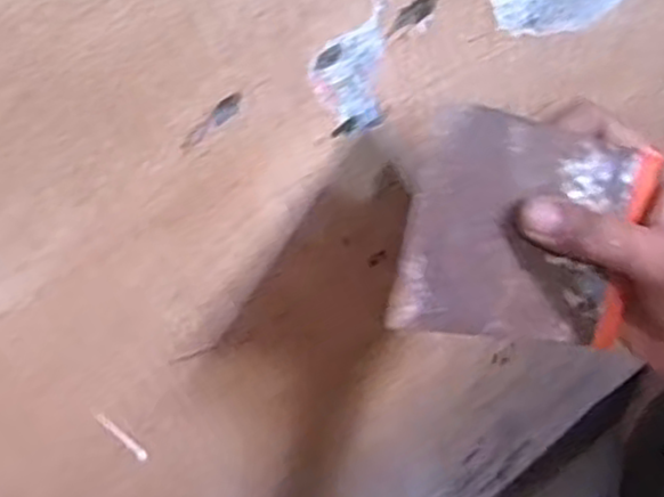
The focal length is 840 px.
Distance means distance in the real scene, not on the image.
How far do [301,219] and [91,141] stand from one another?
0.09m

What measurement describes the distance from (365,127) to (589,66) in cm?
11.8

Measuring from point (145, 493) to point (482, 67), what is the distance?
23.0 centimetres

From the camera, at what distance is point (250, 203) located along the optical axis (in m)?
0.28

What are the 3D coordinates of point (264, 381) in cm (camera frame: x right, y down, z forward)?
(-2.7, 5.6, 36.9)

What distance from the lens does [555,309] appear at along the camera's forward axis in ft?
1.01

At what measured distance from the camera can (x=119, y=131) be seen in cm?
22.8

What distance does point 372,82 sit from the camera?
27.0cm

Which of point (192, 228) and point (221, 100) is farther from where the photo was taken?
point (192, 228)

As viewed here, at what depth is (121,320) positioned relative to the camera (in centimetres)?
28.7

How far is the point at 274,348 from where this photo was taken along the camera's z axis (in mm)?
356

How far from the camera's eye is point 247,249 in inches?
11.59

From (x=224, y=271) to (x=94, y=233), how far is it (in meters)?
0.06

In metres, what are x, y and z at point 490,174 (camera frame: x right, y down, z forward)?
(0.054, -0.025, 0.283)

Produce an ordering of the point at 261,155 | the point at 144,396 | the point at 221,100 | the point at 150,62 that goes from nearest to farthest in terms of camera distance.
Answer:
the point at 150,62, the point at 221,100, the point at 261,155, the point at 144,396

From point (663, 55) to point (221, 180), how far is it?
9.15 inches

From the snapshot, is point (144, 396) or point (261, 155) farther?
point (144, 396)

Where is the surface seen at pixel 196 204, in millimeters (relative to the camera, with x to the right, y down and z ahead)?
(-40, -13, 265)

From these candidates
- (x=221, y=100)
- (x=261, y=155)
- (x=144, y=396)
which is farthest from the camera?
(x=144, y=396)

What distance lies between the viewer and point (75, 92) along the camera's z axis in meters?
0.21

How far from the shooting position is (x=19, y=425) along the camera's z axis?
0.966 ft

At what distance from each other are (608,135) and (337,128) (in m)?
0.11

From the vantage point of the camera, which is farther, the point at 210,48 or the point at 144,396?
the point at 144,396
